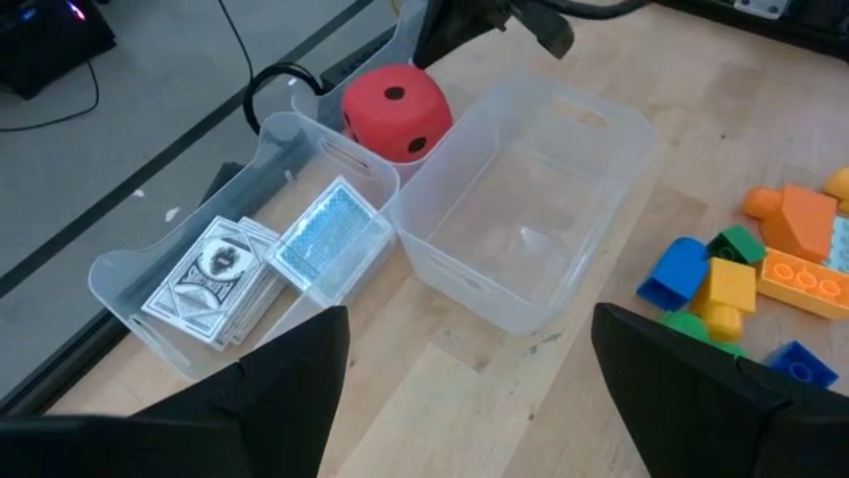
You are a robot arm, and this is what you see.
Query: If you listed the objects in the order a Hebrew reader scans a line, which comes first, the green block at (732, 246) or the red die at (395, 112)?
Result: the green block
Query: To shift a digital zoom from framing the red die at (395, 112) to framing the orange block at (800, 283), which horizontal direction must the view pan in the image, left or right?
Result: right
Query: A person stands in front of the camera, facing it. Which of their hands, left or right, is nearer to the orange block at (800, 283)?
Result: left
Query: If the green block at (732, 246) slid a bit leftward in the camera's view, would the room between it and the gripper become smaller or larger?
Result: smaller
